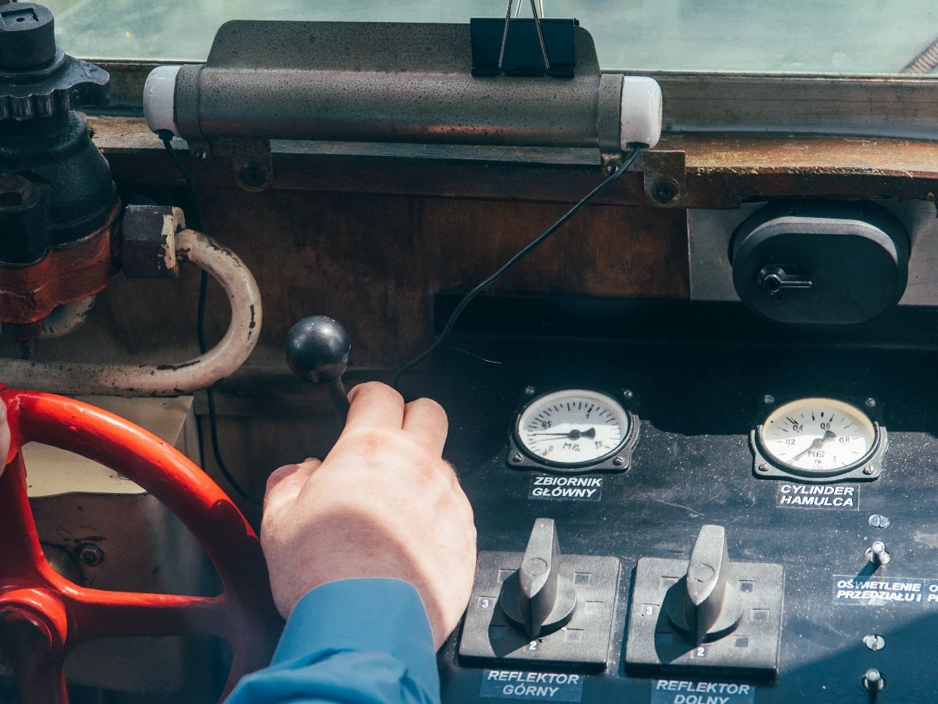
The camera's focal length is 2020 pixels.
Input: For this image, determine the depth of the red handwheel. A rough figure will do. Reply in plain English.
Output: Its depth is about 130 cm.
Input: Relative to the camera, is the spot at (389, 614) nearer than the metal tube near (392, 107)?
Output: yes
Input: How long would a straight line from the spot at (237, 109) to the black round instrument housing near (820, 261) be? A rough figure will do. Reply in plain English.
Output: Just about 39 cm.
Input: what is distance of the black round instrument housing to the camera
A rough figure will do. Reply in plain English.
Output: Approximately 131 cm.
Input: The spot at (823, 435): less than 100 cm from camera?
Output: no
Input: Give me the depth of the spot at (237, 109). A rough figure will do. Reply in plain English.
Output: I'd estimate 132 cm.
